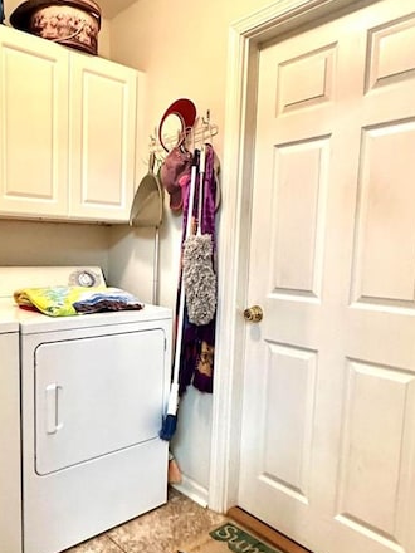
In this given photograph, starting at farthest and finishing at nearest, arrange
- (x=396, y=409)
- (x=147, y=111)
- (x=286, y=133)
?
(x=147, y=111), (x=286, y=133), (x=396, y=409)

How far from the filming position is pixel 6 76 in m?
1.65

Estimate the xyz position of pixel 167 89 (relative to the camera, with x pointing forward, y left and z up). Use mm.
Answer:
(2063, 214, 918)

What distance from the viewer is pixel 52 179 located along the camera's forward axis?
71.7 inches

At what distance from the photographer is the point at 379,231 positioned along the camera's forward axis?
59.2 inches

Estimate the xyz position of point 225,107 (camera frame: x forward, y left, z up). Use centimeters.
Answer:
(180, -6, 71)

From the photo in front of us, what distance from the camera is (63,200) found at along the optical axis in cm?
187

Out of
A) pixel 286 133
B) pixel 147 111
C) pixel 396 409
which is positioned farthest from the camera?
pixel 147 111

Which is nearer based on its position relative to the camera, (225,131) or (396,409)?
(396,409)

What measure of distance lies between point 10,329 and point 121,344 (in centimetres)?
47

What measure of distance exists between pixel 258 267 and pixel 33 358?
1.00m

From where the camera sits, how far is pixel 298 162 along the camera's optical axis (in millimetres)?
1712

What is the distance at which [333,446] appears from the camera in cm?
162

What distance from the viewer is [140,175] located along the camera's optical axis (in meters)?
2.18

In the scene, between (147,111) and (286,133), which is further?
(147,111)

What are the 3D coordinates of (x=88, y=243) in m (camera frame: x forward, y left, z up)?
(2.36, 0.72, 0.19)

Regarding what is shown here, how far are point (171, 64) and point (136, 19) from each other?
429 millimetres

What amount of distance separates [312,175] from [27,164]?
1.19 meters

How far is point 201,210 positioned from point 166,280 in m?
0.45

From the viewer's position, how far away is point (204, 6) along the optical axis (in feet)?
6.19

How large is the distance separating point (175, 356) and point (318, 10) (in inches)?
57.2

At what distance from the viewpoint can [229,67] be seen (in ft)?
5.79

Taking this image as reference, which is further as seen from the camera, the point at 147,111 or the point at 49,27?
the point at 147,111
